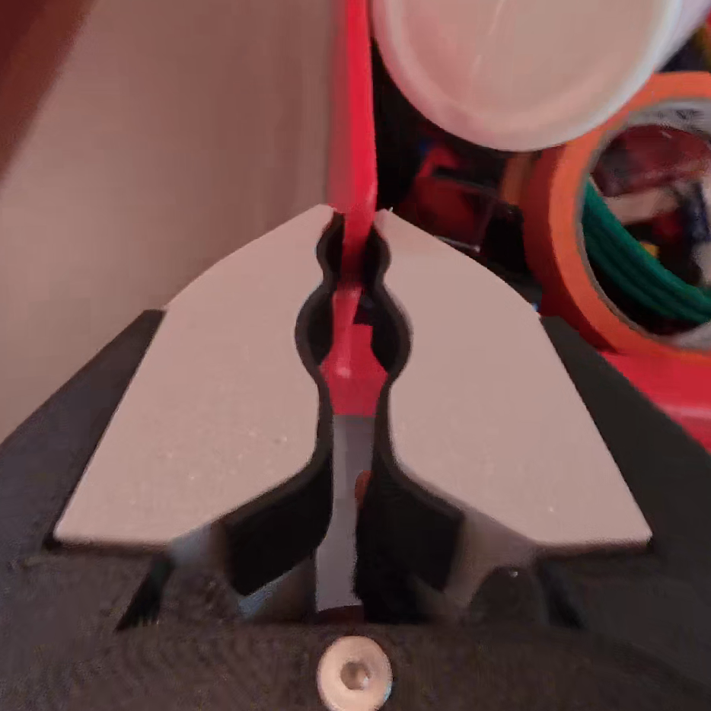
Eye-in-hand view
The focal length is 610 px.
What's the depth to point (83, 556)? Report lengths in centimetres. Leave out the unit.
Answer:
6.7
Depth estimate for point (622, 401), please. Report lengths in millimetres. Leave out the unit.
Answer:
83
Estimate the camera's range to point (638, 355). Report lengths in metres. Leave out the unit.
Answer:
0.184
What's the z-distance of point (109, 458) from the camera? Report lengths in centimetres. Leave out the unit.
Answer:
7.5
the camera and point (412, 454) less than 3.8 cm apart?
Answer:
no
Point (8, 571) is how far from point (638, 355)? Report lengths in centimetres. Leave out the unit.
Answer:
16.9
